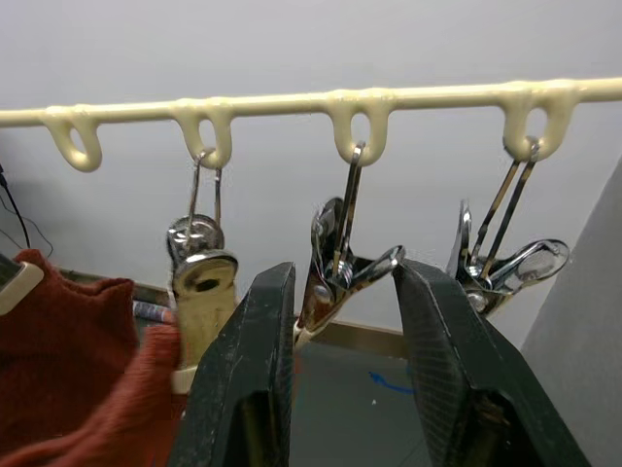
The vector from the surface at (194, 405) to the surface at (445, 313) has a length of 48 millimeters.
Looking through the camera, the surface at (277, 281) is about 85 millimeters away.
A straight line from the surface at (277, 281) to the surface at (220, 368) would be 25 millimeters long.
The distance from the surface at (199, 396) to the surface at (518, 353) is 57 millimeters.
Judging by eye, the surface at (199, 396) is 62 millimeters from the camera.
